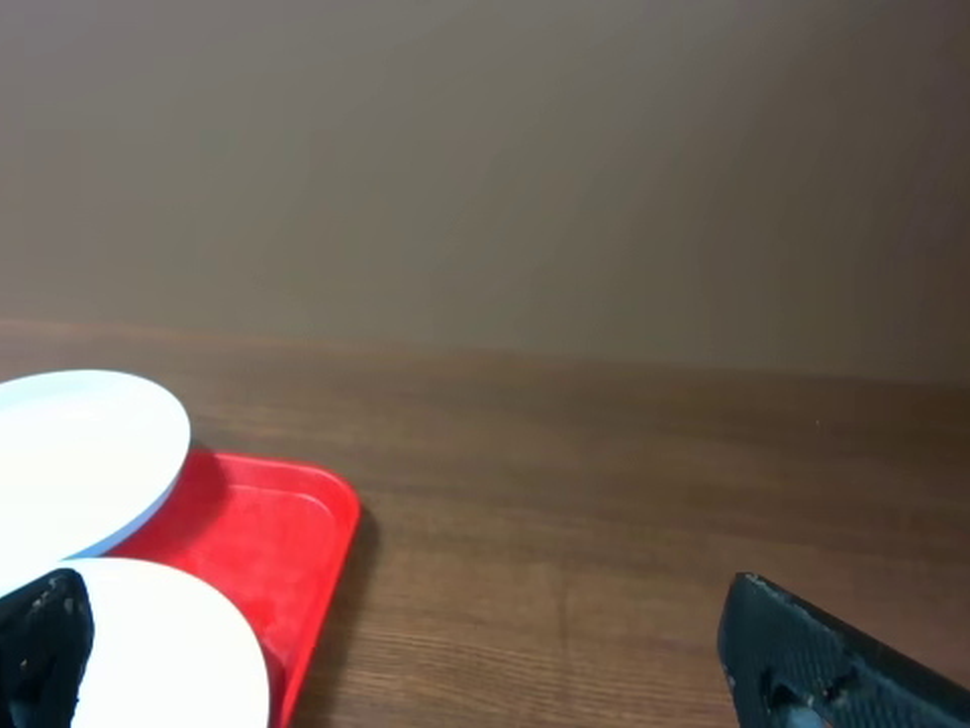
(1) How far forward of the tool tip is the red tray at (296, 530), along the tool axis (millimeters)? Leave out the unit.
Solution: 235
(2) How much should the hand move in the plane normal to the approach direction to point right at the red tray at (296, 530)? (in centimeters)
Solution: left 6.6; down 17.8
